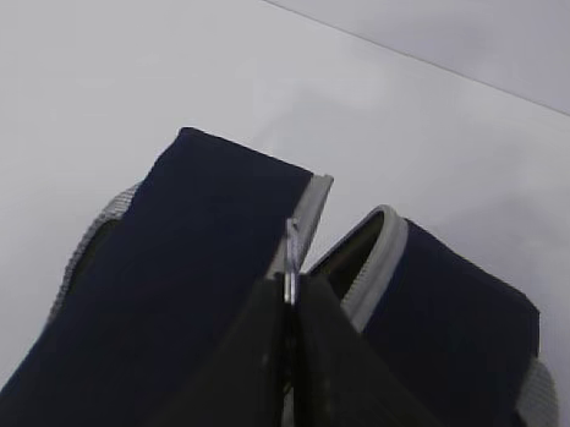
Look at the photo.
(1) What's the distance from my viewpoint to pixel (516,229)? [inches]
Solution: 16.8
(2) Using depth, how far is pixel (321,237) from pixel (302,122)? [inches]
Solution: 4.2
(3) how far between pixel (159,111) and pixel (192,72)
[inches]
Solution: 2.0
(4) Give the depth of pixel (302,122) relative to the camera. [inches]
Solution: 19.1
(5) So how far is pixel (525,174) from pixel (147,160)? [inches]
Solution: 11.4
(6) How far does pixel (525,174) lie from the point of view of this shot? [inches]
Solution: 17.7
